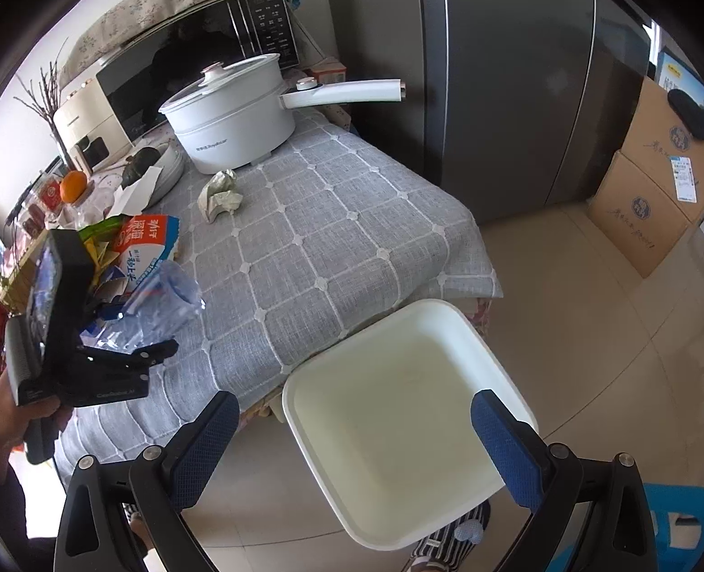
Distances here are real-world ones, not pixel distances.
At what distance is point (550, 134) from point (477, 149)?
0.774 ft

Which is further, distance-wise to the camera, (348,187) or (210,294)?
(348,187)

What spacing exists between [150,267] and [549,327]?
0.781m

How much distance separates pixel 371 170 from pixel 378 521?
45.3cm

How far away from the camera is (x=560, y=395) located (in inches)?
17.56

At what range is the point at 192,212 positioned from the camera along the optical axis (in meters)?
0.413

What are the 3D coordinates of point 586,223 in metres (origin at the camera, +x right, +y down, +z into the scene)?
(0.798, -0.239, 0.691)

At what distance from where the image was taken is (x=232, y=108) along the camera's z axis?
1.141ft

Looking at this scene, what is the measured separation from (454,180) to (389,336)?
37.8 cm

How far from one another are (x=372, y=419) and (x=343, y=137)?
0.478 meters

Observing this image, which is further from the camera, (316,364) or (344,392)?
(344,392)

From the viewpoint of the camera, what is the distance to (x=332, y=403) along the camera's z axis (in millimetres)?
360

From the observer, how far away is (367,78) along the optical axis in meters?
0.583

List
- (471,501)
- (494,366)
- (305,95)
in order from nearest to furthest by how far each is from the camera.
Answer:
1. (471,501)
2. (494,366)
3. (305,95)

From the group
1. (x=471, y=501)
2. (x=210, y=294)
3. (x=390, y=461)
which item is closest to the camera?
(x=471, y=501)

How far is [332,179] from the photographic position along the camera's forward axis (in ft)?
1.259

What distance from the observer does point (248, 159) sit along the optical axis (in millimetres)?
438

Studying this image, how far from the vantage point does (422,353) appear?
359 millimetres

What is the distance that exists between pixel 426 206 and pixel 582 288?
0.597 metres

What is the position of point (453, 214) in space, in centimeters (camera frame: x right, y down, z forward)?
(12.0, -8.7, 31.1)

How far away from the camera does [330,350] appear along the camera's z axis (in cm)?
29.8

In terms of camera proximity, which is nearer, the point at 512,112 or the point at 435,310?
the point at 435,310

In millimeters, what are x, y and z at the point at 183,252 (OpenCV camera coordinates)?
(-250, -56, 360)
